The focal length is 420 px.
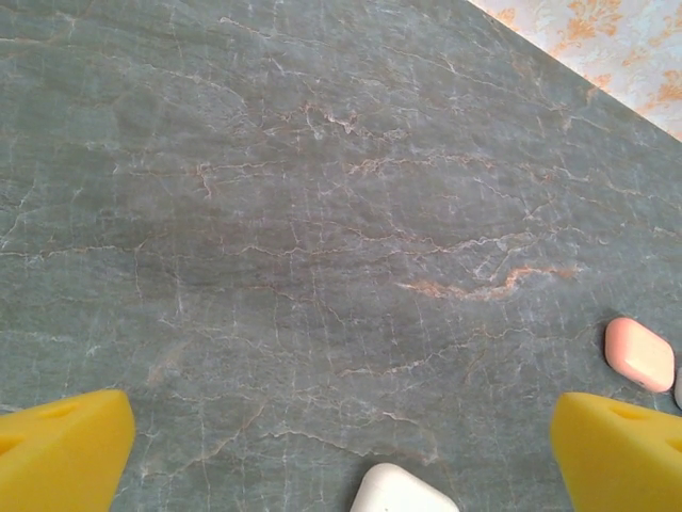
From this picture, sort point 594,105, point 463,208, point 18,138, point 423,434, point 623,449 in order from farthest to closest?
point 594,105
point 463,208
point 423,434
point 18,138
point 623,449

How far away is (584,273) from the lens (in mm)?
346

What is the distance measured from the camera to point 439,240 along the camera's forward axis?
29.4 cm

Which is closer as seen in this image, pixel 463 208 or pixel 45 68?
pixel 45 68

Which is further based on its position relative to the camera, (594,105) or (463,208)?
(594,105)

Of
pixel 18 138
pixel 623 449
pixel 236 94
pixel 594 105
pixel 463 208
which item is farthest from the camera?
pixel 594 105

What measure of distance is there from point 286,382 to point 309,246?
0.260 ft

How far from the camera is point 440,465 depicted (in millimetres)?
240

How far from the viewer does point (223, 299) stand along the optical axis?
0.221 meters

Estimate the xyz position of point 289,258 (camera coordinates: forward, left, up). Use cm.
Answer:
(24.4, 2.7, -0.1)

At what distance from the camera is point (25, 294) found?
0.614 ft

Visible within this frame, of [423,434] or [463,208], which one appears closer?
[423,434]

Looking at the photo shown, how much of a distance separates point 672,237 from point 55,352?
0.526 m

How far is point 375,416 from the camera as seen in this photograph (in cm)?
23.4

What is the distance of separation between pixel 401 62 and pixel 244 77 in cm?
13.7

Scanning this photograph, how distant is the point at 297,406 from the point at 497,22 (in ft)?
1.354

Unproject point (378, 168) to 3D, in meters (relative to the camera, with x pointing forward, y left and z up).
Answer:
(0.293, -0.030, 0.062)

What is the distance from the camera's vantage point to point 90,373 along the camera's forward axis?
187 millimetres

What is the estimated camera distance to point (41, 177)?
0.673ft

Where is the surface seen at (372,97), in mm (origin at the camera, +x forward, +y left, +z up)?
(312, -27, 119)

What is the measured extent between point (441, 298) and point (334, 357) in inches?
3.48

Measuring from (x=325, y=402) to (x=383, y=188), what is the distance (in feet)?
0.477

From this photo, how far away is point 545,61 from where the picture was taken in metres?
0.430
